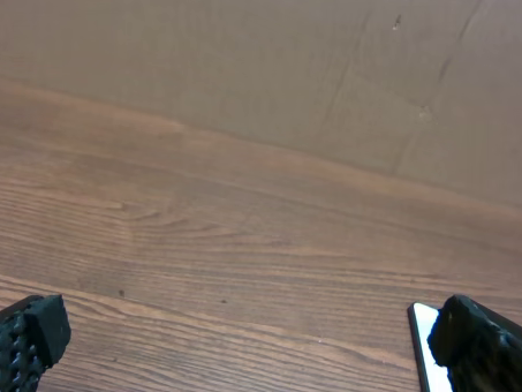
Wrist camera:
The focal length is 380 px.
[INFO] TCP to the phone near (423, 315) along tool axis: 19.0 cm
[INFO] required lateral move for the phone near (423, 315): right
